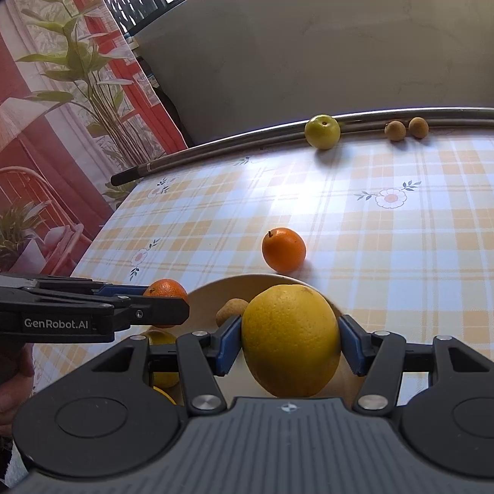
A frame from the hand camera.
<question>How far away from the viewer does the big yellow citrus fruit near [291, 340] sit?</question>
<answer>10.9 centimetres</answer>
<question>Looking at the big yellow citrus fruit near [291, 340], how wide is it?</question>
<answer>4.6 centimetres</answer>
